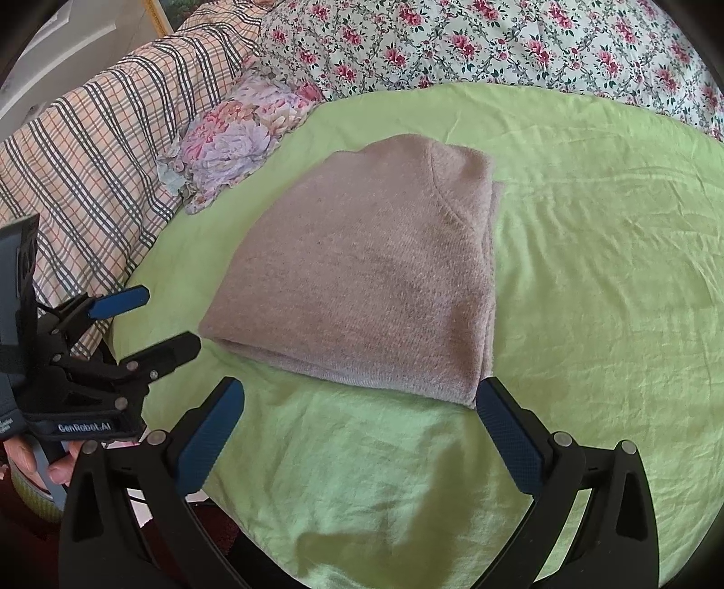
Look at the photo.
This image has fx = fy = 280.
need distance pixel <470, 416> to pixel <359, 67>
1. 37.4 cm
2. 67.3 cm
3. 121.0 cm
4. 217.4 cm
2
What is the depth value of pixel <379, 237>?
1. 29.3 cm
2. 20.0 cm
2
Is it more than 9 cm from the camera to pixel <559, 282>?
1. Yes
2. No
1
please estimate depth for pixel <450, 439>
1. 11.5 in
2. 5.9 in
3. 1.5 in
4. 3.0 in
2
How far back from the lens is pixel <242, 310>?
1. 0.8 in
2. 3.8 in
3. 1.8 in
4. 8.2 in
4
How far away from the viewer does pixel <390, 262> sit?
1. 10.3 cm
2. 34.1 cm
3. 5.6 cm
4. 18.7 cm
4
